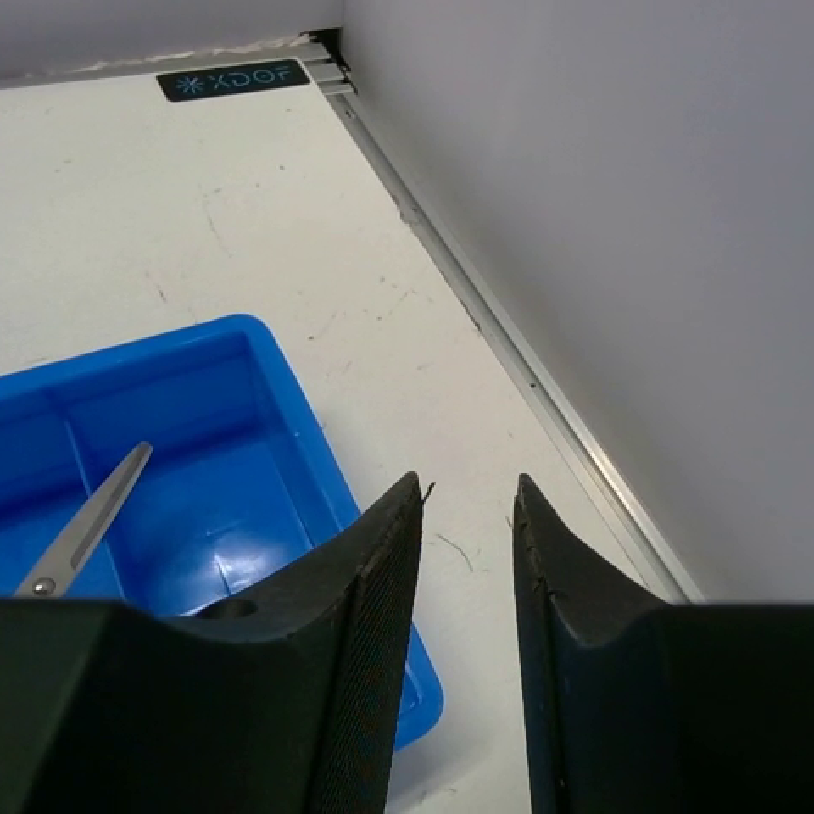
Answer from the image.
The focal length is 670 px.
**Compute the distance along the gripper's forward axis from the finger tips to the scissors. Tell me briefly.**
Close to 1.2 inches.

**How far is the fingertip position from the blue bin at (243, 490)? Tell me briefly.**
roughly 9.1 inches

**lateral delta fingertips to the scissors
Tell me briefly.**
Best guess: 6.2 inches left.

